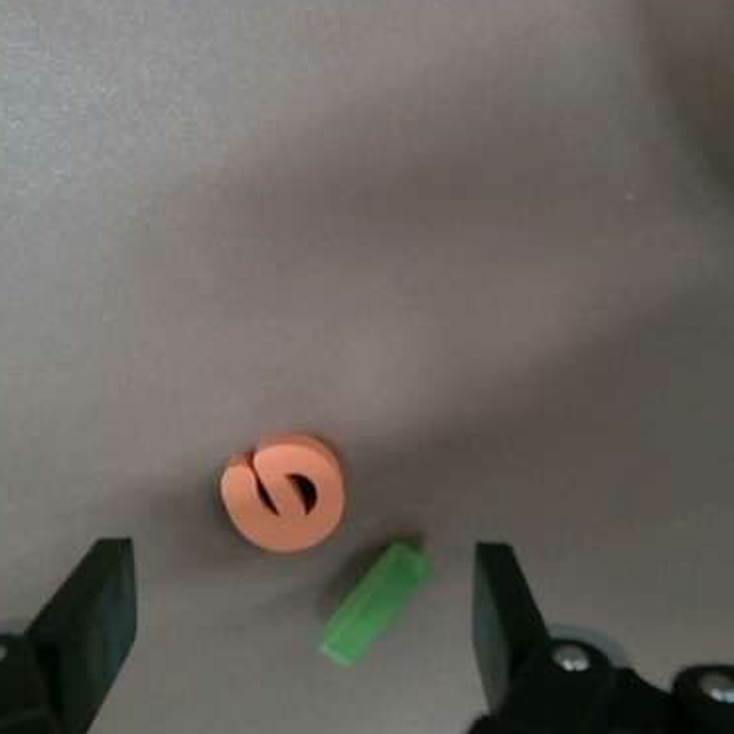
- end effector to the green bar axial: 0.9 centimeters
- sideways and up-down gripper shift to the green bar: Right 1.5 centimeters; down 1.0 centimeters
